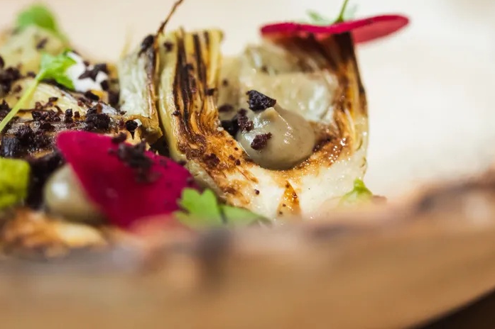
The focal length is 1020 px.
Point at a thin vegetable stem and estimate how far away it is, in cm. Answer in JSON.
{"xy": [16, 108], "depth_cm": 18.0}
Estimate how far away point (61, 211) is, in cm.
15.6
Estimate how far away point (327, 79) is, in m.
0.21
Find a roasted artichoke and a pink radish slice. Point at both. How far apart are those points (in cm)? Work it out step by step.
Roasted artichoke: at (258, 103), depth ≈ 19.4 cm
Pink radish slice: at (351, 26), depth ≈ 21.4 cm
Gap across the image ≈ 2.5 cm
Depth gap = 21.4 - 19.4 = 2.0 cm
Distance = √(gap across the image² + depth gap²) = √(2.5² + 2.0²) = 3.2 cm
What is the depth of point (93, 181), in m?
0.16
